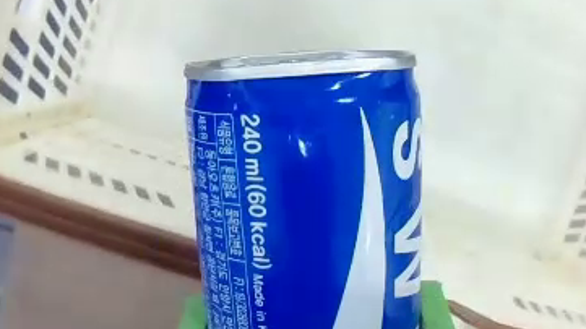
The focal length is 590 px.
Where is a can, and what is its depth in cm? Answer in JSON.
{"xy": [304, 273], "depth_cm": 11.0}
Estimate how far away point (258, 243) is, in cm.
11.0
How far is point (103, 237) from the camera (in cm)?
20.4
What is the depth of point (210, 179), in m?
0.11
